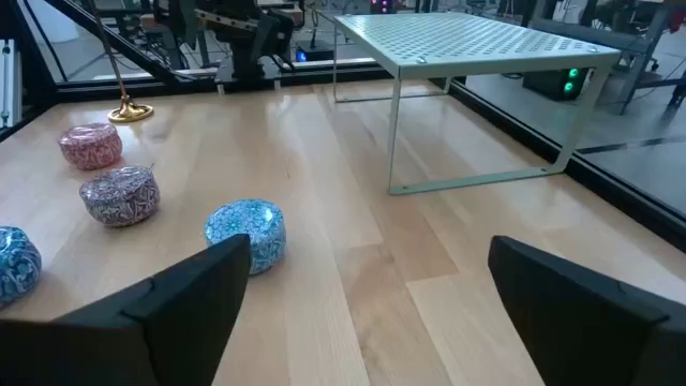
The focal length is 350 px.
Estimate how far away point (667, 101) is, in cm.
291.8
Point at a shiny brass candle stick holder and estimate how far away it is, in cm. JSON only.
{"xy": [132, 112], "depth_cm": 55.7}
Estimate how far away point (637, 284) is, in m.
0.263
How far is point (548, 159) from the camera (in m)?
0.425
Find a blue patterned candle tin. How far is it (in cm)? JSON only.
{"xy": [251, 216], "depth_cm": 27.4}
